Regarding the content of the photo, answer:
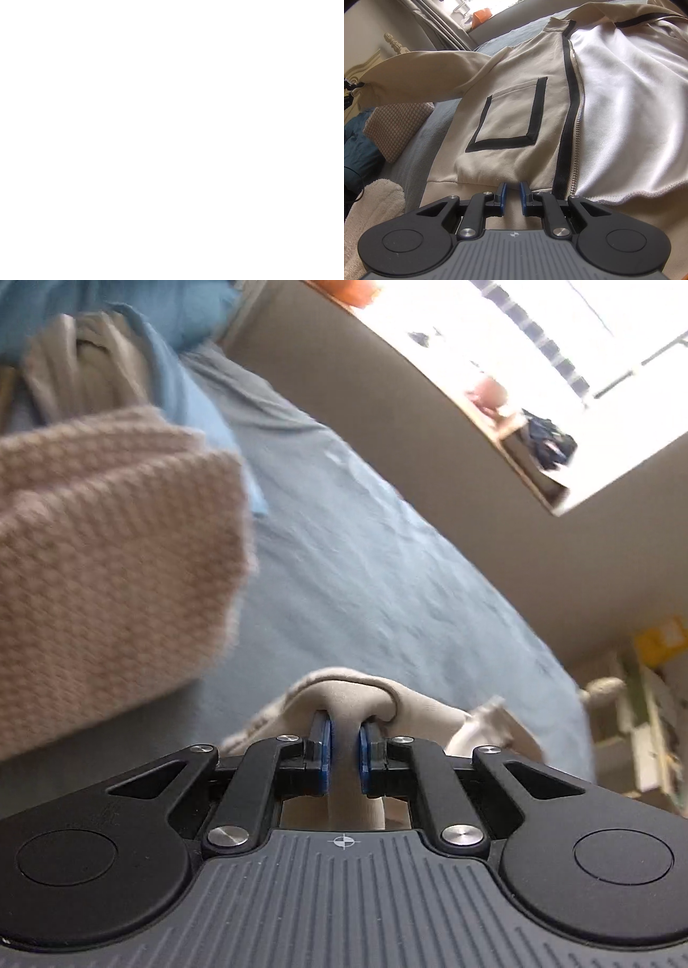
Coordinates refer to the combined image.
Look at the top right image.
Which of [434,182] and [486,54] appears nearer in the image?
[434,182]

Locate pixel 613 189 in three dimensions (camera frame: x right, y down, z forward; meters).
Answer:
(0.075, 0.031, 0.104)

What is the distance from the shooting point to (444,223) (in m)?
0.062

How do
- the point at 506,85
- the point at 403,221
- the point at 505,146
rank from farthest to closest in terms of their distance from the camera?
1. the point at 506,85
2. the point at 505,146
3. the point at 403,221

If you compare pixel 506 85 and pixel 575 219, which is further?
pixel 506 85

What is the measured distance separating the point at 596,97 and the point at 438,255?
0.629 ft

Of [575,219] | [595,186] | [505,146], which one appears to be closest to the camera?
[575,219]

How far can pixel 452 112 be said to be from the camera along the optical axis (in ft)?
1.238

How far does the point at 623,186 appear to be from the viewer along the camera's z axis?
0.328ft

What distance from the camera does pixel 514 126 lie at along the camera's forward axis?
0.681 ft

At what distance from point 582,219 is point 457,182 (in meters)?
0.180

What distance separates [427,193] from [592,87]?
0.284 meters

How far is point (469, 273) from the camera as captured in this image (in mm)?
36

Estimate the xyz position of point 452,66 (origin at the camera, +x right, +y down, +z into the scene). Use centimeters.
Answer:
(-14.3, -18.6, 30.9)

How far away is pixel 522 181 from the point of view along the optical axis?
154 mm

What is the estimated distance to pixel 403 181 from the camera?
35.0 centimetres

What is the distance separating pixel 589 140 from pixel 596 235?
10.6cm

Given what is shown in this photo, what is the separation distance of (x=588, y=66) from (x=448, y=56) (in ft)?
0.955

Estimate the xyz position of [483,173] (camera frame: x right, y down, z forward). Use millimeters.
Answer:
(-38, 28, 179)

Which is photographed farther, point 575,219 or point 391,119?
point 391,119

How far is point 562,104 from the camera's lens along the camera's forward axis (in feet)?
0.610

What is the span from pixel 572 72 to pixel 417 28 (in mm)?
1851

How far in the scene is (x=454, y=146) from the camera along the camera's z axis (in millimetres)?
266
